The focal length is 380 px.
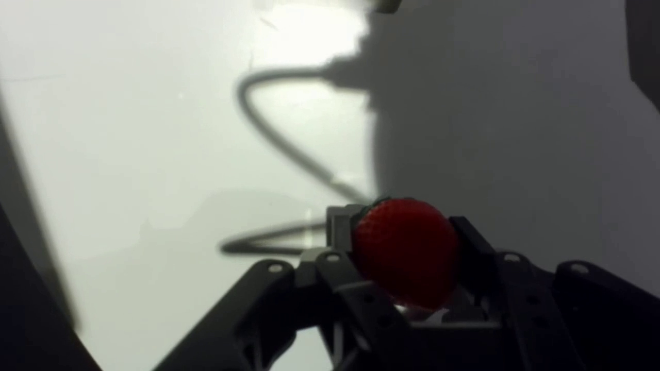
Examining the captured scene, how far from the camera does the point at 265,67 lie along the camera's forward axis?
16.9 cm

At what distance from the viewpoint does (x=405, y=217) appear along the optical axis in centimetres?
13.8

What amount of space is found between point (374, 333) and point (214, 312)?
4.2cm

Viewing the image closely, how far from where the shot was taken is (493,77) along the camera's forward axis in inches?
6.19

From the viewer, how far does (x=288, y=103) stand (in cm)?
17.3

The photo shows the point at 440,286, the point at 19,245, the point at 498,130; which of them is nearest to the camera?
the point at 440,286

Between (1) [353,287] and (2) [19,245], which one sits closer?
(1) [353,287]

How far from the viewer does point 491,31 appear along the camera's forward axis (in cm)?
15.2

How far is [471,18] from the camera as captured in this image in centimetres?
15.2

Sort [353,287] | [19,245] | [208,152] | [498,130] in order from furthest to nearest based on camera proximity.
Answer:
[19,245], [208,152], [498,130], [353,287]

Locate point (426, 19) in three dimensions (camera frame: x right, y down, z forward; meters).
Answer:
(0.039, -0.069, 0.154)

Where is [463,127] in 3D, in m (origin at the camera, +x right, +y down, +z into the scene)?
(0.057, -0.026, 0.165)

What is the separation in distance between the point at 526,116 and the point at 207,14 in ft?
0.474

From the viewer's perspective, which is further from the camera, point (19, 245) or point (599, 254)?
point (19, 245)

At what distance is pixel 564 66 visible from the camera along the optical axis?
0.152m

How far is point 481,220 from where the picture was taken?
17.8 cm

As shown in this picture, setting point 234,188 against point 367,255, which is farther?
point 234,188

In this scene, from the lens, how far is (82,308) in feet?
0.759

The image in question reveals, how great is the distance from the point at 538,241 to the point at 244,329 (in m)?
0.146

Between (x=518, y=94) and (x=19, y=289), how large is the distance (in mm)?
294

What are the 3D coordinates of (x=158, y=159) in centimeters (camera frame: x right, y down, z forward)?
(-8.8, -1.4, 19.2)

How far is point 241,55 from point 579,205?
0.165 m

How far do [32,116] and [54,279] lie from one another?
9.8cm
